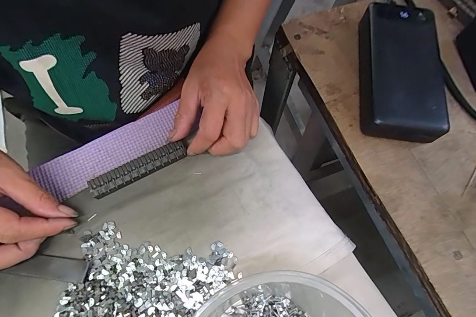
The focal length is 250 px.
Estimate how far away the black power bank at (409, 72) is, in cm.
25.5
